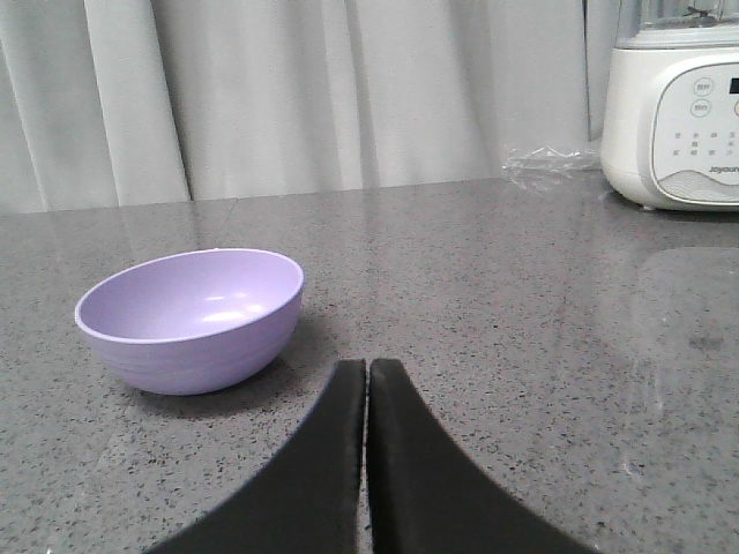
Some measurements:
Taking depth into account, point x=584, y=43 and point x=300, y=438 are 80 cm apart.
Seen from the camera, point x=584, y=43 lies at a depth of 76 cm.
Checking point x=504, y=426 against point x=300, y=438, the farther from the camera turns out to be point x=504, y=426.
From the lens, point x=308, y=246 is about 59 cm away.
In camera coordinates, point x=249, y=420 has a depth of 32 cm.
Point x=27, y=72 is at a depth of 71 cm.
A string stretched from point x=27, y=72 to point x=249, y=420 would measure 61 cm.
